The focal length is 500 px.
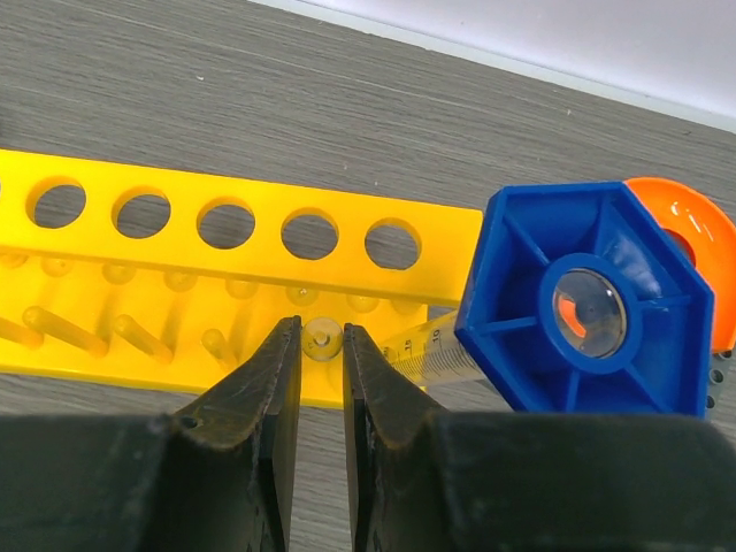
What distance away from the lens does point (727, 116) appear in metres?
0.378

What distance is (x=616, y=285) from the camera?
3.88 inches

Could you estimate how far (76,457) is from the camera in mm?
30

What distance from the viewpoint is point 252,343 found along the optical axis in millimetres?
245

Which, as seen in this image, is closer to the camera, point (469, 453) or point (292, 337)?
point (469, 453)

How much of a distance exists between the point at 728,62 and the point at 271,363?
389mm

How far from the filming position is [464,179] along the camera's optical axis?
31.4 cm

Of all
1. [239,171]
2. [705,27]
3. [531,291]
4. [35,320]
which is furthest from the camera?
[705,27]

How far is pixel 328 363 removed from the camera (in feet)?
0.817

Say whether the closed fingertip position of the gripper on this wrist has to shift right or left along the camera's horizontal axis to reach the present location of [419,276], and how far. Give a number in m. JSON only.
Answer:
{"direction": "right", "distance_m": 0.033}

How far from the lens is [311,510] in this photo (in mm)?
239

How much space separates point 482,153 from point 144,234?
0.690 feet

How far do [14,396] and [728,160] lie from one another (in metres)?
0.453

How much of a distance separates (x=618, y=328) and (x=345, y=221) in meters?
0.112

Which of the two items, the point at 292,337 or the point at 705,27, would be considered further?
the point at 705,27

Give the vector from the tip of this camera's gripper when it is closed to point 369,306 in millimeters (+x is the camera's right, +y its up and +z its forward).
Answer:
(15, 2, 107)

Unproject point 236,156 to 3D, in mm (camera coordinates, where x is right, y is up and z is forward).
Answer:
(-79, 71, 293)

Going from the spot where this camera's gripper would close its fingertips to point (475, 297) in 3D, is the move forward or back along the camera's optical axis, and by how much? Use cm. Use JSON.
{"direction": "back", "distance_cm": 5.4}

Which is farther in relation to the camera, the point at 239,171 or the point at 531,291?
the point at 239,171

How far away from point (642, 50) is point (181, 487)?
1.327ft

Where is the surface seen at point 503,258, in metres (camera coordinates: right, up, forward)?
(0.026, 0.004, 0.100)

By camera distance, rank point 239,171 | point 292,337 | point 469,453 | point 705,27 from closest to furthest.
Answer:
point 469,453 < point 292,337 < point 239,171 < point 705,27

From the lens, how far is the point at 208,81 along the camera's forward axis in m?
0.308

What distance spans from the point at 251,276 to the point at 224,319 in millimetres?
78

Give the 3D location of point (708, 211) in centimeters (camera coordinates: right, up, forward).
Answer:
(19.4, 3.7, 29.7)

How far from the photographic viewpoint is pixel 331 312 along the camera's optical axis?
0.256 m

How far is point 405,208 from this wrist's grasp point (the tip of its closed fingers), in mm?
70
